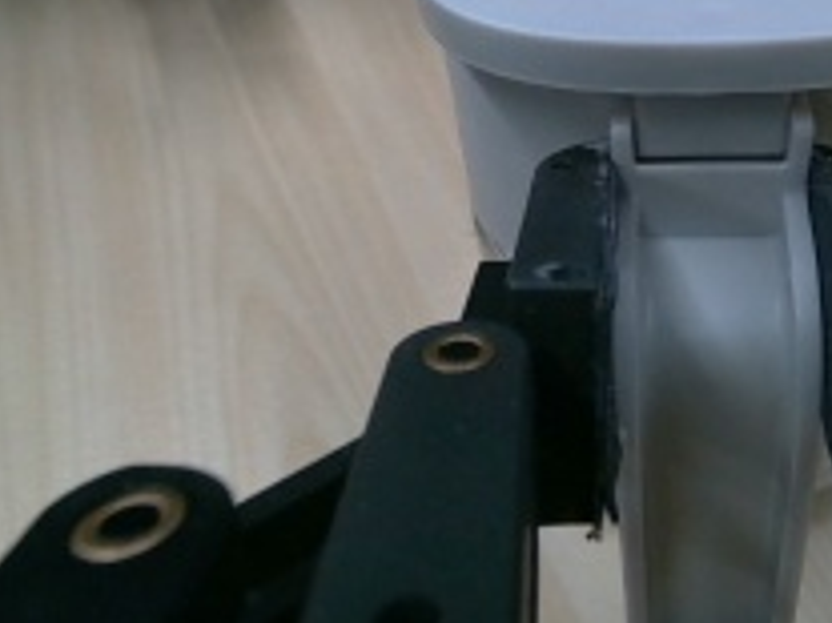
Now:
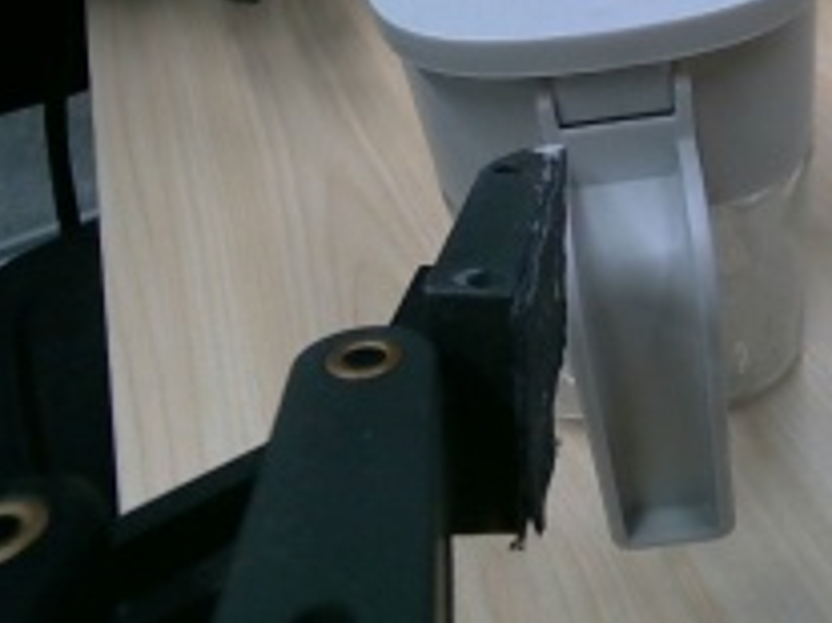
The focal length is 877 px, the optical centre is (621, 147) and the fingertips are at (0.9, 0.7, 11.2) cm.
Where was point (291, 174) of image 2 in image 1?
[180, 173]
